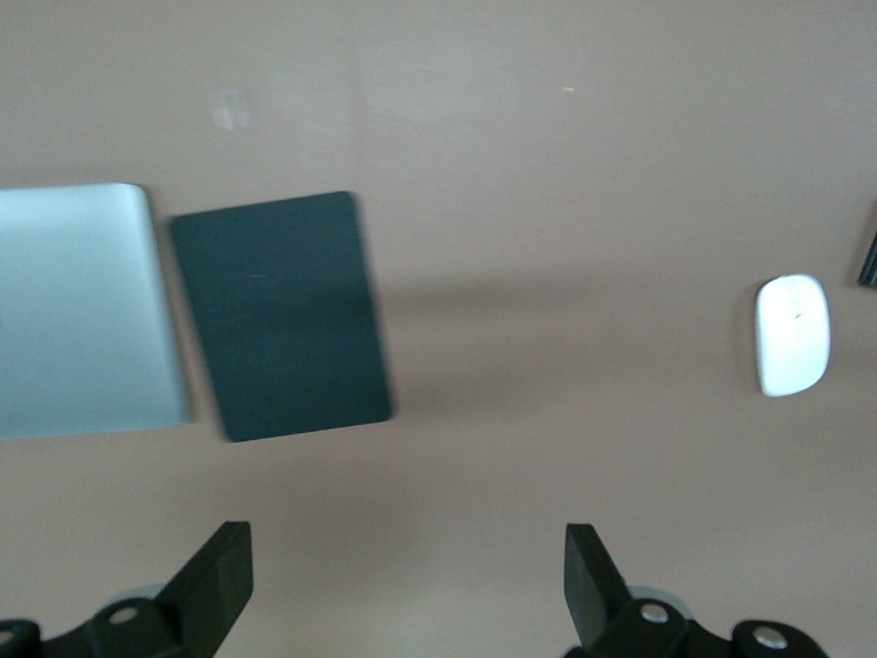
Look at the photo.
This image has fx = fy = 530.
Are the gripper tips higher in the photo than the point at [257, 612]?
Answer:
Yes.
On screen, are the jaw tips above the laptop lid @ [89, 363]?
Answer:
No.
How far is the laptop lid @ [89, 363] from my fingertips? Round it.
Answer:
Close to 42 centimetres.
